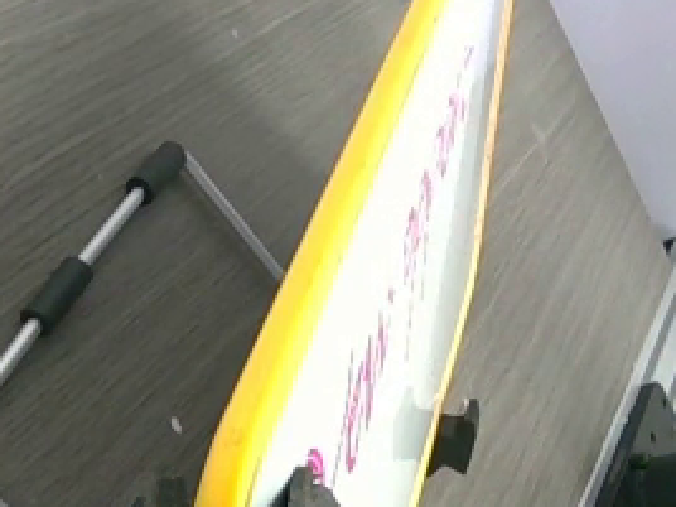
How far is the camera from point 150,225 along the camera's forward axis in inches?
13.16

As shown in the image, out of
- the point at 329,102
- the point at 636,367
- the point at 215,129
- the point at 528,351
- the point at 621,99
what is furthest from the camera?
the point at 621,99

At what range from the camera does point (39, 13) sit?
32.8 cm

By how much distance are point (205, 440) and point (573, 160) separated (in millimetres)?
422

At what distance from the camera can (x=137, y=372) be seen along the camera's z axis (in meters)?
0.306

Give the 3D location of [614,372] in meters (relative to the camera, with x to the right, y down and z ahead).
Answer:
(0.168, 0.073, 0.616)

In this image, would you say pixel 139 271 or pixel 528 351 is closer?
pixel 139 271

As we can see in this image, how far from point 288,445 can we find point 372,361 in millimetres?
66

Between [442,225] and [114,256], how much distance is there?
0.360 feet

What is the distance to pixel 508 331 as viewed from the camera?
0.518 m

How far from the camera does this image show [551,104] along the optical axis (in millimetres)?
673

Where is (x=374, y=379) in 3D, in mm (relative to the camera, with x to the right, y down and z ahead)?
(7, 26, 201)

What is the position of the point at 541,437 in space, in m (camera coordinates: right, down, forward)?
(0.104, 0.095, 0.510)

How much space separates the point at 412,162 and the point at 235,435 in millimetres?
91

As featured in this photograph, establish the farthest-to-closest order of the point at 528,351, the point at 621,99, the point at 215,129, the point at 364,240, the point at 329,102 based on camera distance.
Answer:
the point at 621,99 > the point at 528,351 > the point at 329,102 > the point at 215,129 > the point at 364,240

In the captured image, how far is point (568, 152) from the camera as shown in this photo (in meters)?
0.670

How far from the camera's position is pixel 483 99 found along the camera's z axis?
308 mm

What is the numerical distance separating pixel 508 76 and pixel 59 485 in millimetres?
441

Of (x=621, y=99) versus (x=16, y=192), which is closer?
(x=16, y=192)

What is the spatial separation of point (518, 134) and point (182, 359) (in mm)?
345

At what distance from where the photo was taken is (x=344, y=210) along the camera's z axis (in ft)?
0.498

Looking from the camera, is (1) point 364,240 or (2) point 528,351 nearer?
(1) point 364,240

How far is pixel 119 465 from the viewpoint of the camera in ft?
0.939
